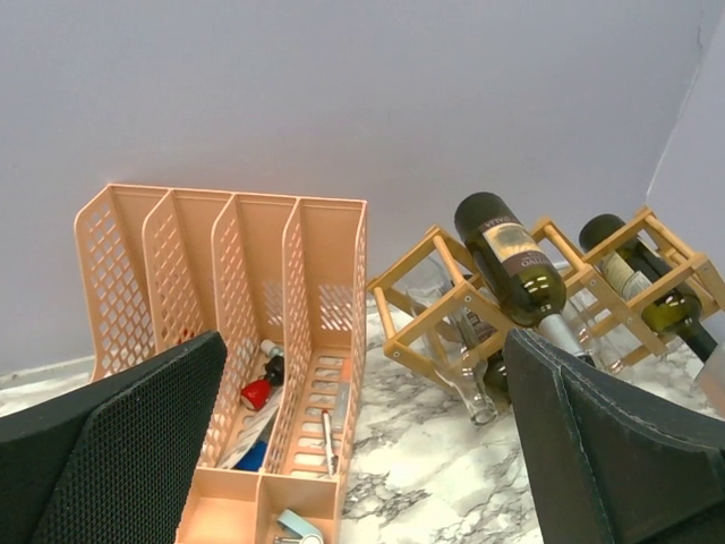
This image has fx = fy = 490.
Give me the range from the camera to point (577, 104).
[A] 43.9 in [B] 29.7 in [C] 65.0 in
[B]
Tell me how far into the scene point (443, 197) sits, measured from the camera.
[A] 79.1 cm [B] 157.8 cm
[A]
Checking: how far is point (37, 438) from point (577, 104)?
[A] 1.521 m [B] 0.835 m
[B]
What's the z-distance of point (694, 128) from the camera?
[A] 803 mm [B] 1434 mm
[A]
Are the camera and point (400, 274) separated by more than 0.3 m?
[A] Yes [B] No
[A]
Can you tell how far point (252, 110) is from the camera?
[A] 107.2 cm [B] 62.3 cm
[B]
